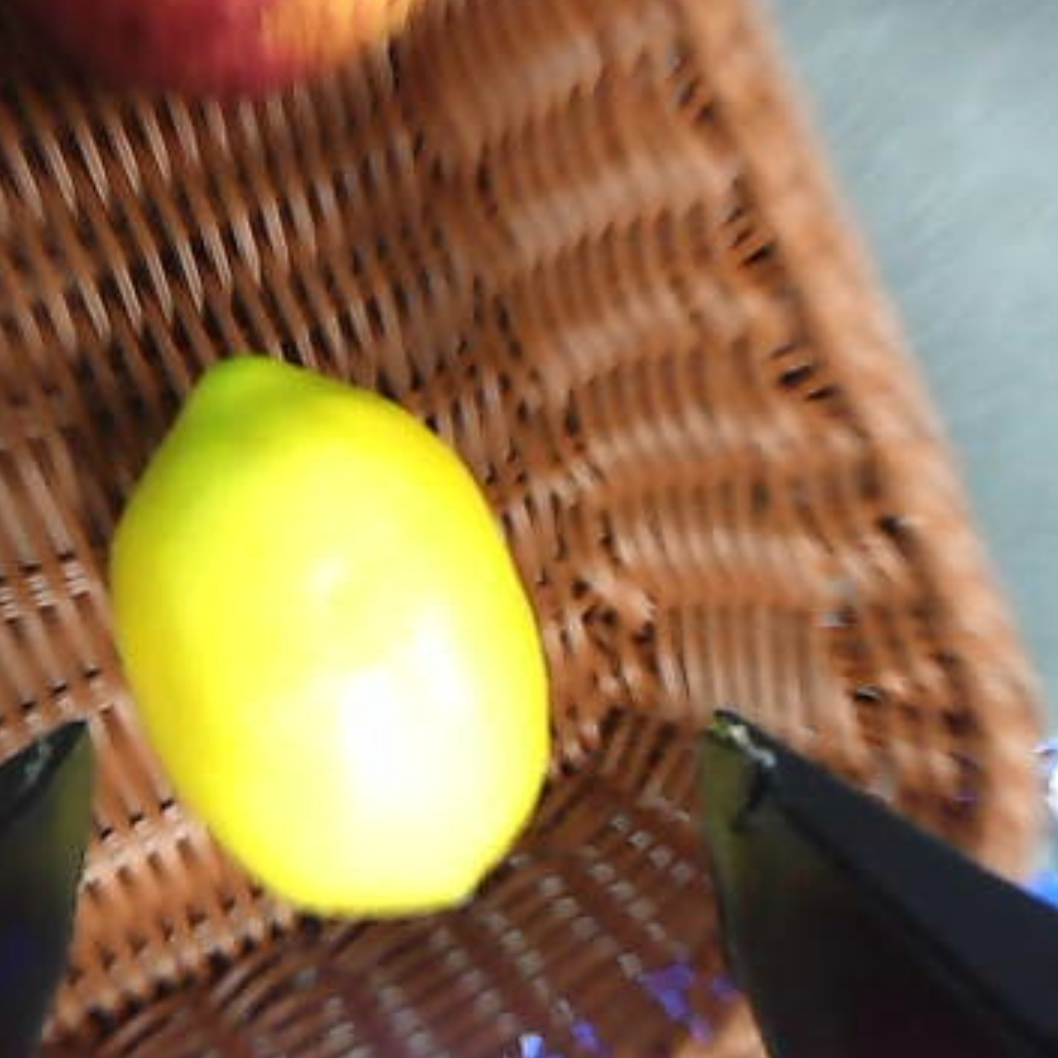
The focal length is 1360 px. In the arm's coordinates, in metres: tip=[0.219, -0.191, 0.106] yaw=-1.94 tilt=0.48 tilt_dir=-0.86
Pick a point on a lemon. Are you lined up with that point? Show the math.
Lemon: pixel (331, 633)
Spot straight below the gripper: (319, 718)
Offset right in the image ~ 0.002 m
Offset up in the image ~ 0.011 m
Image right, in the arm's axes = (cos(yaw), sin(yaw)) = (cos(-1.94), sin(-1.94)) = (-0.361, -0.933)
Image up, in the arm's axes = (-sin(yaw), cos(yaw)) = (0.933, -0.361)
Move = offset right * image right + offset up * image up = 0.002 * (-0.361, -0.933) + 0.011 * (0.933, -0.361) = (0.010, -0.006) m
Goal = tip + move = (0.219, -0.191) + (0.010, -0.006) = (0.229, -0.197) m
Length of the move = sqrt(0.010**2 + (-0.006)**2) = 0.012 m
Lined up (within 0.02 m)? 0.012 < 0.02, so yes
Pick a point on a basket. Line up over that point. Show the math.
Basket: pixel (675, 370)
Spot straight below the gripper: (319, 718)
Offset right in the image ~ 0.061 m
Offset up in the image ~ 0.050 m
Image right, in the arm's axes = (cos(yaw), sin(yaw)) = (cos(-1.94), sin(-1.94)) = (-0.361, -0.933)
Image up, in the arm's axes = (-sin(yaw), cos(yaw)) = (0.933, -0.361)
Move = offset right * image right + offset up * image up = 0.061 * (-0.361, -0.933) + 0.050 * (0.933, -0.361) = (0.025, -0.075) m
Goal = tip + move = (0.219, -0.191) + (0.025, -0.075) = (0.244, -0.266) m
Length of the move = sqrt(0.025**2 + (-0.075)**2) = 0.079 m
Lined up to begin with (within 0.02 m)? 0.079 >= 0.02, so no
